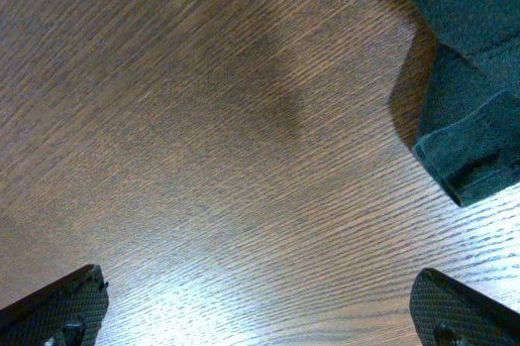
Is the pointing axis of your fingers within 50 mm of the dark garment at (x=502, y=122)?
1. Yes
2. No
2.
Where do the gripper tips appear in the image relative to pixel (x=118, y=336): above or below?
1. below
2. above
2.
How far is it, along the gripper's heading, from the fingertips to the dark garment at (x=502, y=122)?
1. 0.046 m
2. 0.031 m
1.
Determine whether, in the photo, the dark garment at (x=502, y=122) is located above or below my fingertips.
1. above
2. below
1.
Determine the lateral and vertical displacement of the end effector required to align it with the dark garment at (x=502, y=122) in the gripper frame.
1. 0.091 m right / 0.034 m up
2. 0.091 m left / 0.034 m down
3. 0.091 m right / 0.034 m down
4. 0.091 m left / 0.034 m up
1.
